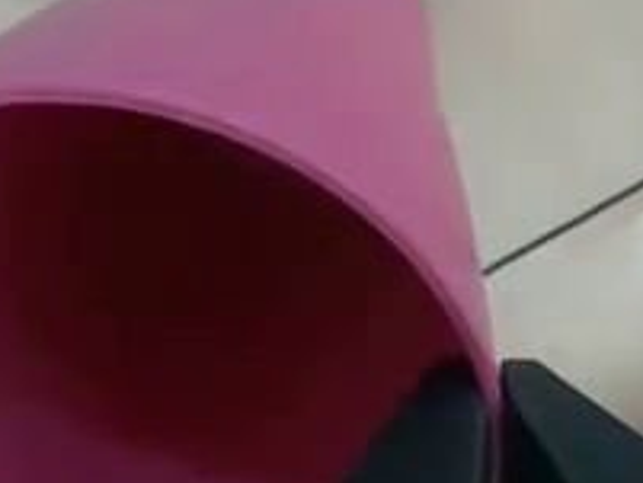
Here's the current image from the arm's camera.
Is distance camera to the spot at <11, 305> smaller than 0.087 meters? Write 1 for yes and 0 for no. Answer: 0
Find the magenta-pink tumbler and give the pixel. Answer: <97, 292>
